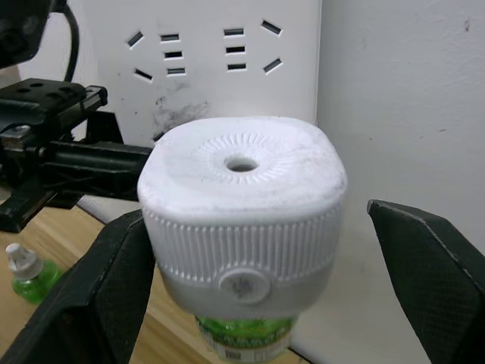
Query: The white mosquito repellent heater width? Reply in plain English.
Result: Maybe 49 mm.
